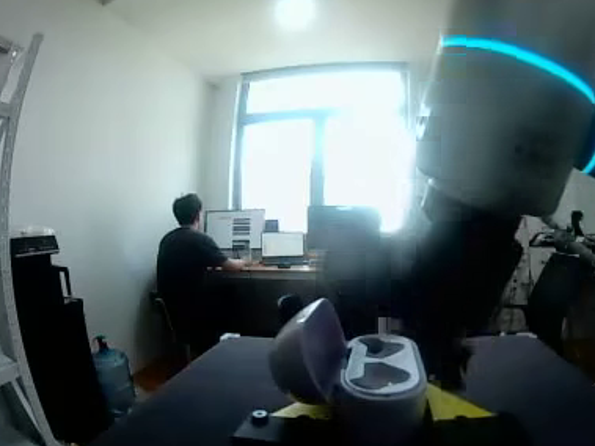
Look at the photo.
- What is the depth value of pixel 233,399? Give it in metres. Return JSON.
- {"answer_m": 0.416}
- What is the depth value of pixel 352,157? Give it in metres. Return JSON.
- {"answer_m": 2.920}
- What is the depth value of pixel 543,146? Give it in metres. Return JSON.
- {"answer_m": 0.116}
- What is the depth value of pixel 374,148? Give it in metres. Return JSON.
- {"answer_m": 2.859}
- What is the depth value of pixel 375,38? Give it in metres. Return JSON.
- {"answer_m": 2.447}
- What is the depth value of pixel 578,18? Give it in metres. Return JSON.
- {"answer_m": 0.087}
